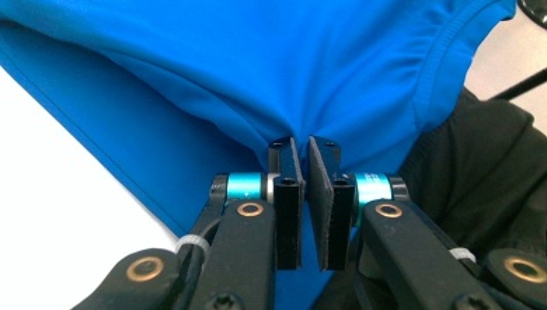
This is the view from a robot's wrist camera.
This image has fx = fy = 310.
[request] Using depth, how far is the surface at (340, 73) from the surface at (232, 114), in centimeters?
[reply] about 6.7cm
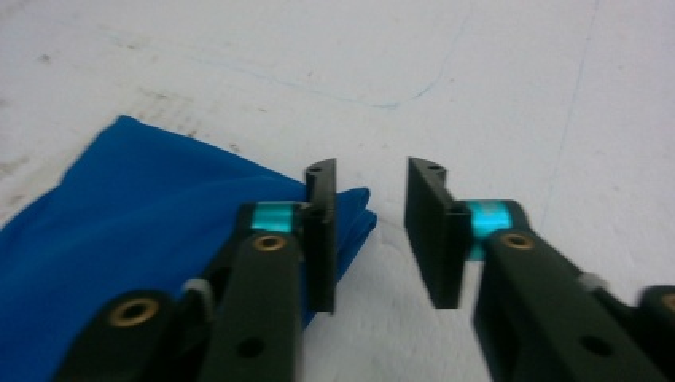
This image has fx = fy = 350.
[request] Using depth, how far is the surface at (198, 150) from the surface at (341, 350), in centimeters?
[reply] about 12.6cm
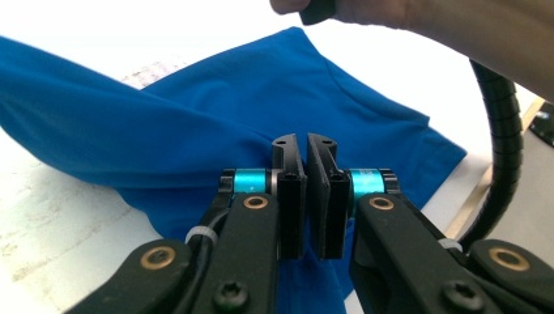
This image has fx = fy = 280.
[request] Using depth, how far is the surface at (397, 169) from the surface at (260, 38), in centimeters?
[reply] about 19.3cm
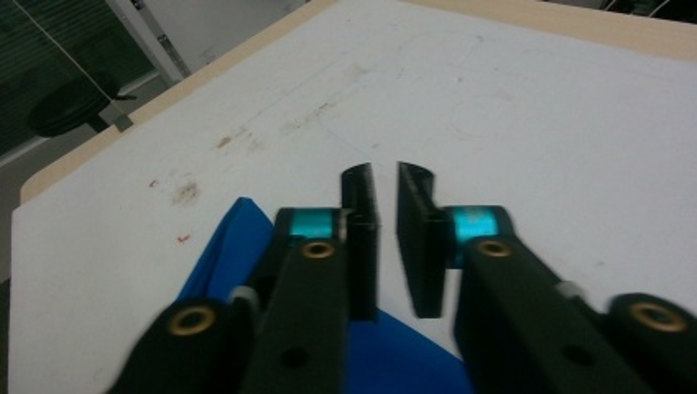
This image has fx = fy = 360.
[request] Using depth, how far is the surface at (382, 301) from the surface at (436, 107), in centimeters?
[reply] about 17.4cm
